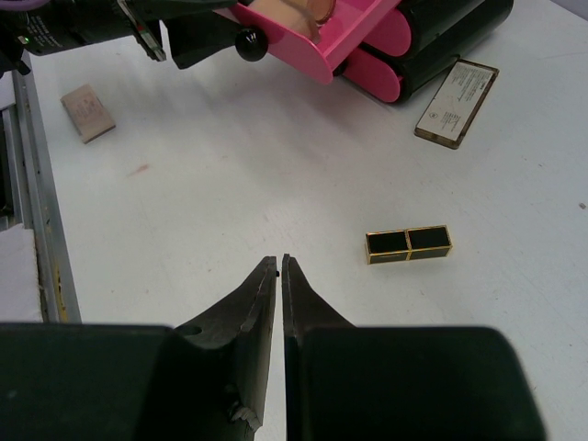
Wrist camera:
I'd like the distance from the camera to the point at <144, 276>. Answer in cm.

About 36.7 centimetres

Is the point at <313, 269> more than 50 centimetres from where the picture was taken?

No

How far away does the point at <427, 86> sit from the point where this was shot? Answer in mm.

About 442 millimetres

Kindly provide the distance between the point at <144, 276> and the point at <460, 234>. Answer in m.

About 0.317 metres

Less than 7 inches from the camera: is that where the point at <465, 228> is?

No

